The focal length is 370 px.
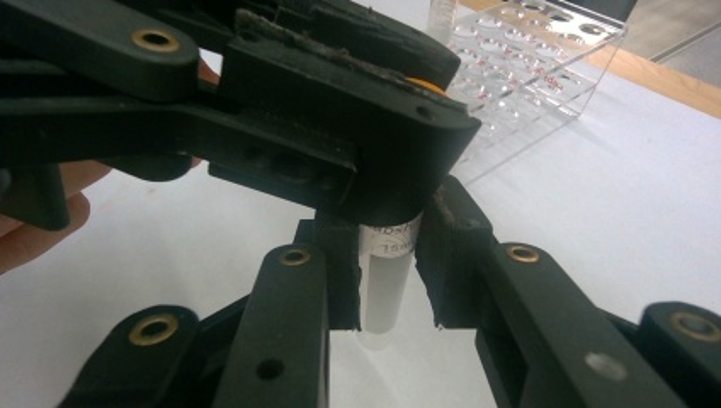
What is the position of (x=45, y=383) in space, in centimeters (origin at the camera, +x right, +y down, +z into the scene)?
(-14.1, 8.0, 16.4)

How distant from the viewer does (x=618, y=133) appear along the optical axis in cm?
28.4

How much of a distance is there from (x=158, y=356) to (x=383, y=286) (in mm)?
70

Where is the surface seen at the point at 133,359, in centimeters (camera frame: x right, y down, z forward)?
(-3.7, 2.5, 6.0)

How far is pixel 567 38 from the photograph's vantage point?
0.238 m

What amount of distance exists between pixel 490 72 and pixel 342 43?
0.167m

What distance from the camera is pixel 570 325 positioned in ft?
0.206

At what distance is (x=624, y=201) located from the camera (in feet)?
0.786

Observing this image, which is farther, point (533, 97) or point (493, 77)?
point (533, 97)

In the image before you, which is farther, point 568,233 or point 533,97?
point 533,97

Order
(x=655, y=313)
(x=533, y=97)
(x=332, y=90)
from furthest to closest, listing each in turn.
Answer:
(x=533, y=97), (x=655, y=313), (x=332, y=90)

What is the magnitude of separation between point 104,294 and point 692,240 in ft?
1.102

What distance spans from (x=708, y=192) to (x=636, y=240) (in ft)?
0.252

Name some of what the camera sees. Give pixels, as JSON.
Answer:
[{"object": "clear tube", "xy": [385, 293]}]

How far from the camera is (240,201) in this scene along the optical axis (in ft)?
0.775

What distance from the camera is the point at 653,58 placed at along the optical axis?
5.695 ft

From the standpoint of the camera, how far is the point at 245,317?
2.61 inches

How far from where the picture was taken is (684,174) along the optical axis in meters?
0.257
